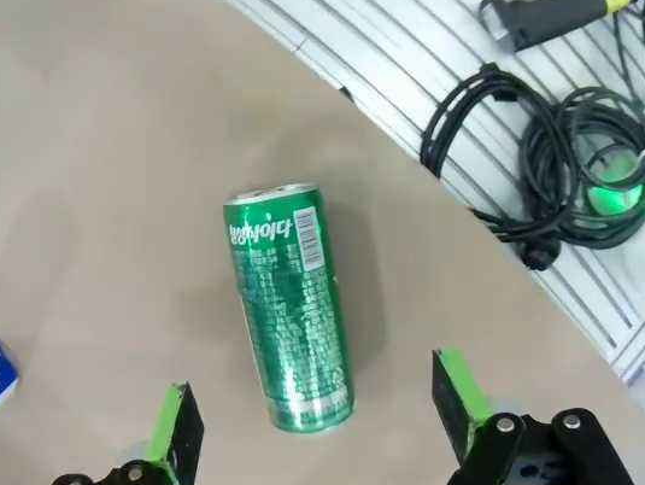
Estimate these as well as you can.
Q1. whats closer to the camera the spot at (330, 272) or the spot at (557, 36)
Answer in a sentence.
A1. It looks like the spot at (330, 272) is nearer.

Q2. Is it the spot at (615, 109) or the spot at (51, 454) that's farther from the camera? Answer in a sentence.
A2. My answer is the spot at (615, 109).

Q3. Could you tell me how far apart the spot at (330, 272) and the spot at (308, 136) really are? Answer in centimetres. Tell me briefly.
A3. Straight line: 7.3 centimeters.

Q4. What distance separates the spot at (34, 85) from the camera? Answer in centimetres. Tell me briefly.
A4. Roughly 20.7 centimeters from the viewpoint.

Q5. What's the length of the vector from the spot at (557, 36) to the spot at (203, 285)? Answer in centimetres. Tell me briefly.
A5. About 35.3 centimeters apart.

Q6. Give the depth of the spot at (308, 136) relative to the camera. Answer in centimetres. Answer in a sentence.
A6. The camera is 22.8 centimeters from the spot at (308, 136).

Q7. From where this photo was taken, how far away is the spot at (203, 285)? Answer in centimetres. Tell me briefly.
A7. 23.6 centimeters from the camera.

